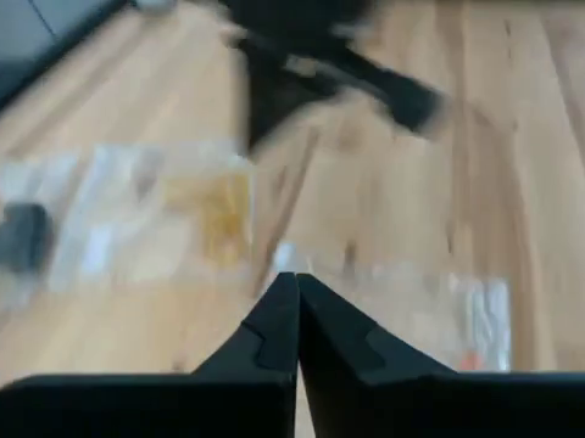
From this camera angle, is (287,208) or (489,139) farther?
(489,139)

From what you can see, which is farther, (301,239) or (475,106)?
(475,106)

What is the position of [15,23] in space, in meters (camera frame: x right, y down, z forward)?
(-1.811, -1.281, 2.427)

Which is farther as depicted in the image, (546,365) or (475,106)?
(475,106)

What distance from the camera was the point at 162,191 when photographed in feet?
1.115

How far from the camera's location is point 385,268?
0.939 feet

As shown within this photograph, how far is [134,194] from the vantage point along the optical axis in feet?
1.109

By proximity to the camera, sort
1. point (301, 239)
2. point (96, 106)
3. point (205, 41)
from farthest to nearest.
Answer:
1. point (205, 41)
2. point (96, 106)
3. point (301, 239)

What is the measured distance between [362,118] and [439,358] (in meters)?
0.242

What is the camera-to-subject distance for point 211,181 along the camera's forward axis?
1.137ft

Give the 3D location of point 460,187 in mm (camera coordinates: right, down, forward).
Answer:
(137, -25, 336)

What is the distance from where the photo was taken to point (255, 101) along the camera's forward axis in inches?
9.76

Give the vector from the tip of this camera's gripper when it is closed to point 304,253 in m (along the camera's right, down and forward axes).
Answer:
(0.007, 0.006, 0.186)

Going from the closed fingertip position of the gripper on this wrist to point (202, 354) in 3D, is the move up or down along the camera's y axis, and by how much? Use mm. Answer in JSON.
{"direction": "down", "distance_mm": 66}

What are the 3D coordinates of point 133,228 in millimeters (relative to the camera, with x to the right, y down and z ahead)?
(-130, 7, 313)

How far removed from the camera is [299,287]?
3.67 inches

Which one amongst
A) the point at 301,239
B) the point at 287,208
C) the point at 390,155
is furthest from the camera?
the point at 390,155

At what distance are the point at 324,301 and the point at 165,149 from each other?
1.089 ft

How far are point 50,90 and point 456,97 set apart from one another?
1.523 ft

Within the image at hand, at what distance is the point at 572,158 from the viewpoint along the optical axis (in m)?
0.355

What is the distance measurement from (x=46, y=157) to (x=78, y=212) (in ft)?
0.317

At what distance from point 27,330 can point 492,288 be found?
0.319m

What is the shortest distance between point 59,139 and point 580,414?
0.458 meters

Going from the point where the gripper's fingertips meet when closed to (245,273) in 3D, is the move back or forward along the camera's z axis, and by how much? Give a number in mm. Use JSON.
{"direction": "forward", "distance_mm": 175}

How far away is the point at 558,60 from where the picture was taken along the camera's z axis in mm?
458

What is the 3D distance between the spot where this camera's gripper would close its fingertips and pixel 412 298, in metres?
0.183

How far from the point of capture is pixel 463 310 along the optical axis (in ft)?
0.869
